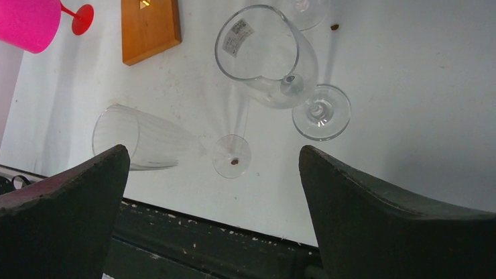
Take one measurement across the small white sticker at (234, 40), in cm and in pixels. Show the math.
True size: about 2.3 cm
Edges: (226, 52), (247, 23)
Size in the image = sqrt((247 - 226)^2 + (52 - 23)^2) = 36 px
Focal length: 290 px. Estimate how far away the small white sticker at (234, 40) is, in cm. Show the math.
Distance = focal length * true size / size in the image = 290 * 2.3 / 36 = 18.5 cm
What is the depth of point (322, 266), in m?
0.314
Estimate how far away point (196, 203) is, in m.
0.412
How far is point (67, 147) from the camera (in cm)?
58.8
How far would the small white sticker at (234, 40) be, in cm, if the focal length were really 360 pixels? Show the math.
Distance = focal length * true size / size in the image = 360 * 2.3 / 36 = 23.0 cm
